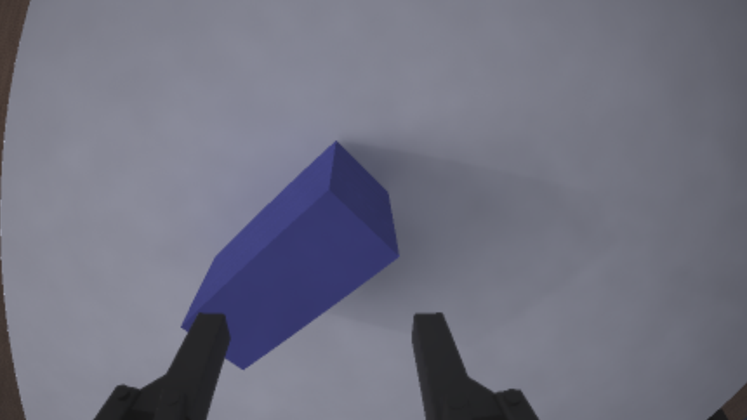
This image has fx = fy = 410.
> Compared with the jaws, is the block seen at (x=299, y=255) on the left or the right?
left
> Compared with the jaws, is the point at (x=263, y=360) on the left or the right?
left
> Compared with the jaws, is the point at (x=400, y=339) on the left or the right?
right
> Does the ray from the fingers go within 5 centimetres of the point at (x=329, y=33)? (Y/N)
N
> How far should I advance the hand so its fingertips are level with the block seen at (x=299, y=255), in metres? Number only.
0.045
